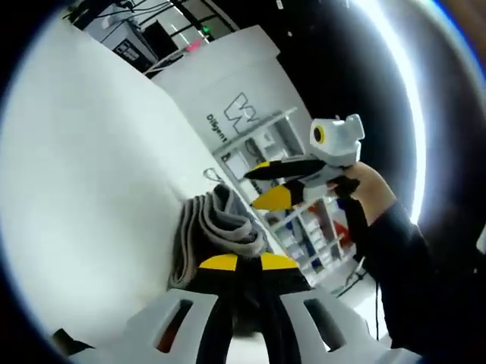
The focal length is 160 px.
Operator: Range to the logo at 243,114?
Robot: 252.1 centimeters
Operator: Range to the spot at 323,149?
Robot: 23.7 centimeters
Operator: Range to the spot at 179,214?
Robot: 19.5 centimeters
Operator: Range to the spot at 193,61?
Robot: 188.1 centimeters
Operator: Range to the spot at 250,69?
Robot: 223.3 centimeters
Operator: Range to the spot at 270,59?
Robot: 220.6 centimeters
